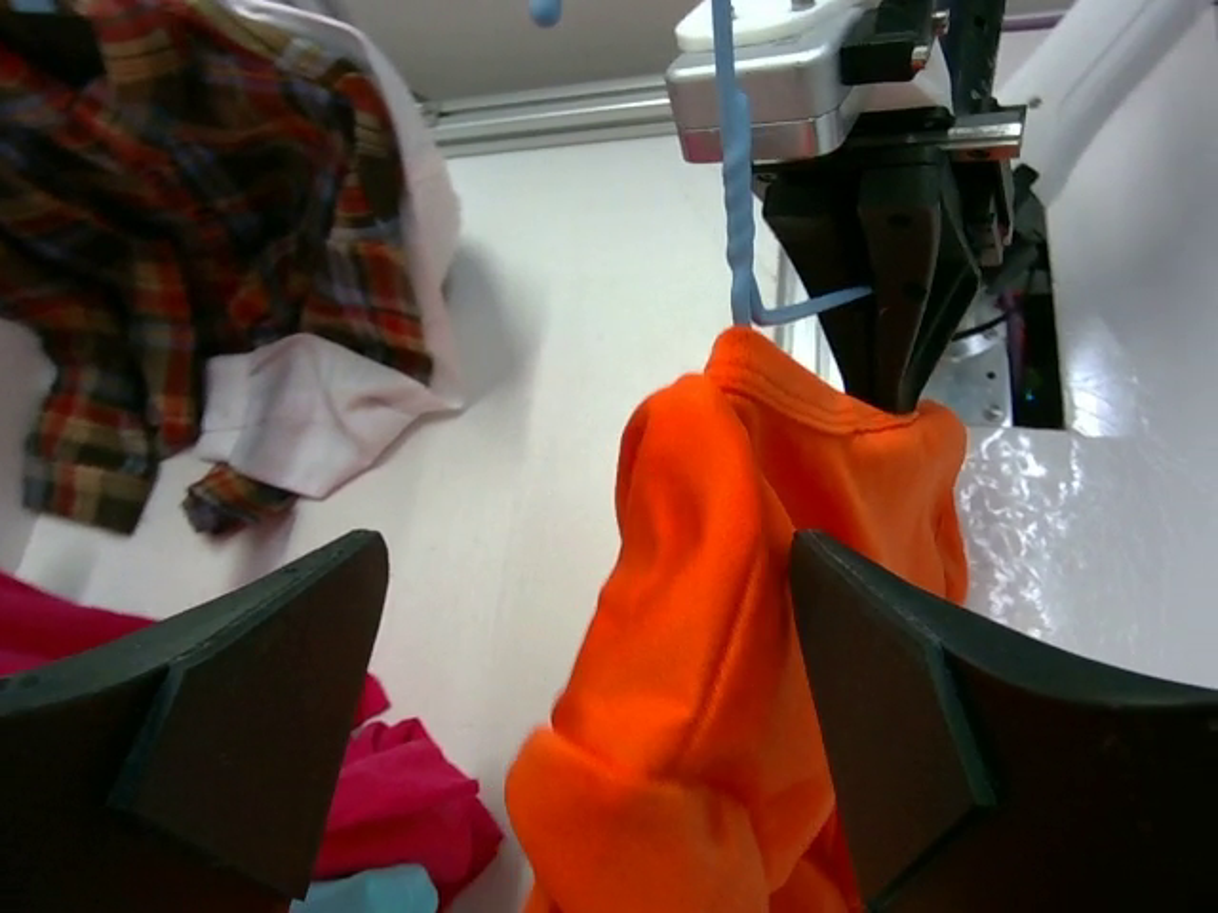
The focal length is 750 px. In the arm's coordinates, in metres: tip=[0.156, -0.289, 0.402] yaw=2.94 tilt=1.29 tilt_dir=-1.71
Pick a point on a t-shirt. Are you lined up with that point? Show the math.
T-shirt: pixel (762, 609)
Spot straight below the gripper: (738, 710)
Offset right in the image: about 0.035 m
Offset up in the image: about -0.014 m (as if seen from straight overhead; perspective puts the point's pixel above the landing spot)
Image right, in the arm's axes = (cos(yaw), sin(yaw)) = (cos(2.94), sin(2.94)) = (-0.980, 0.200)
Image up, in the arm's axes = (-sin(yaw), cos(yaw)) = (-0.200, -0.980)
Move = offset right * image right + offset up * image up = 0.035 * (-0.980, 0.200) + (-0.014) * (-0.200, -0.980) = (-0.032, 0.021) m
Goal = tip + move = (0.156, -0.289) + (-0.032, 0.021) = (0.124, -0.268) m
Length of the move = sqrt((-0.032)^2 + 0.021^2) = 0.038 m
Lined up (within 0.02 m)? 0.038 >= 0.02, so no
